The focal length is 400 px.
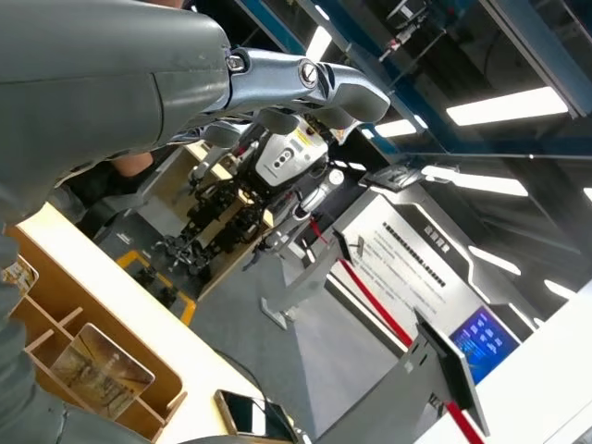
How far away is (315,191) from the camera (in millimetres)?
2204

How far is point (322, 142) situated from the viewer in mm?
2121

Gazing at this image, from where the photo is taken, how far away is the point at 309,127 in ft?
6.93

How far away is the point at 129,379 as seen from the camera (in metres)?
0.26
